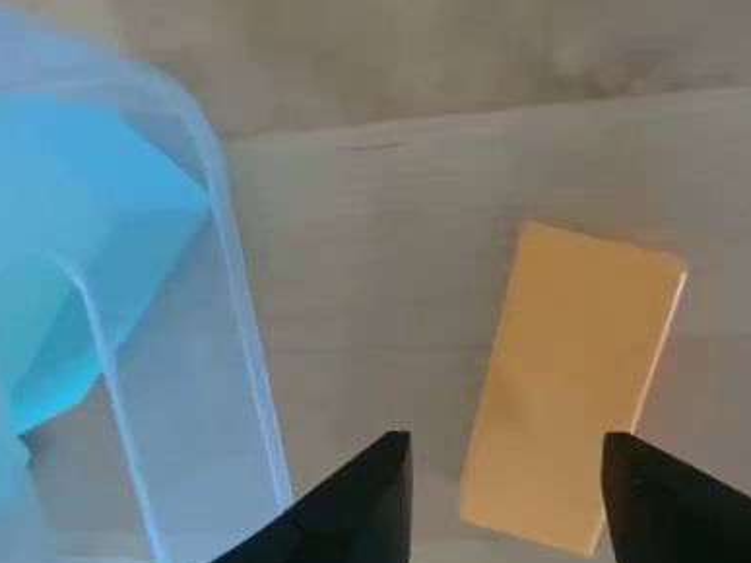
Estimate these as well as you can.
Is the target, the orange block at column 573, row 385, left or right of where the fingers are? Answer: Right, that's it.
